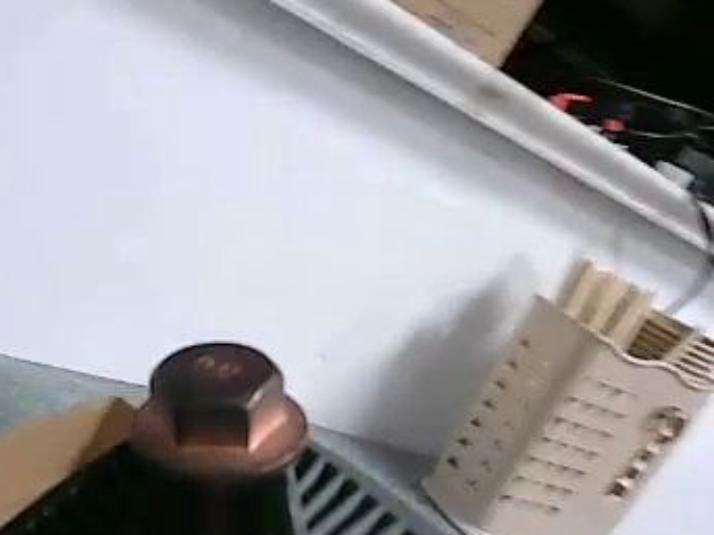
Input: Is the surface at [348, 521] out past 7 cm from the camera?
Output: Yes.
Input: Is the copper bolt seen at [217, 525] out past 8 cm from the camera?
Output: Yes.
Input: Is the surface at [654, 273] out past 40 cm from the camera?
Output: Yes.
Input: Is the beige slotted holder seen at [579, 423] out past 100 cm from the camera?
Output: No.
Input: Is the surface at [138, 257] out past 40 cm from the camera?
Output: Yes.
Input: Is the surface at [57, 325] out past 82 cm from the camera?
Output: No.
